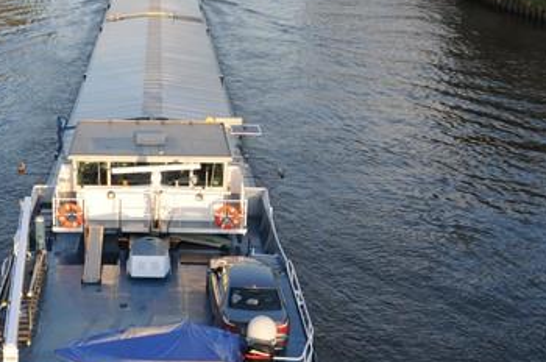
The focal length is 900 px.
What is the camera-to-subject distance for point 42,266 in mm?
25732

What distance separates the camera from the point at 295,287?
25321 mm

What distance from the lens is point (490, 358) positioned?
2908 cm

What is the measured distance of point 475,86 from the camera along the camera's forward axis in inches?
2466

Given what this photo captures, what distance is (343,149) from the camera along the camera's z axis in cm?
4847

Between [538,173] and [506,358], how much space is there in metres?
18.9

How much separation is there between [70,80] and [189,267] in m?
36.2

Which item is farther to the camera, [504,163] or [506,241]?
[504,163]

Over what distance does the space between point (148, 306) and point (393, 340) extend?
9280 mm

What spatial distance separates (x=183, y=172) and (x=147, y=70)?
13653 mm

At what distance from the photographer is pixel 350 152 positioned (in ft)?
157

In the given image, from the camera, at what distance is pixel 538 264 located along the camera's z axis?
119 feet

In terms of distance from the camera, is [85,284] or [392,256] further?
[392,256]

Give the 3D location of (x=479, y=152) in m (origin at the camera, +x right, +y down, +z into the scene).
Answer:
(10.80, -1.46, 49.03)

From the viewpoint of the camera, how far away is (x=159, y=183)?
2804cm

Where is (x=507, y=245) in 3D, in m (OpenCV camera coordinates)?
(9.49, 2.68, 37.73)

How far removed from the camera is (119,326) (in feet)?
75.3

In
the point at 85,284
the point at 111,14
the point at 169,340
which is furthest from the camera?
the point at 111,14

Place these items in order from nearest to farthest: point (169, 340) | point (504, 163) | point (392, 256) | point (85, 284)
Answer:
point (169, 340), point (85, 284), point (392, 256), point (504, 163)

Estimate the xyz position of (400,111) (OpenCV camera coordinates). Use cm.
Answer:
(761, -415, 5602)

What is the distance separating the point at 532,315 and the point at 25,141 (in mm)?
28067

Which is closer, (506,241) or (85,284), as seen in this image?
(85,284)

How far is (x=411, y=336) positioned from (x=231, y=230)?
7.12m
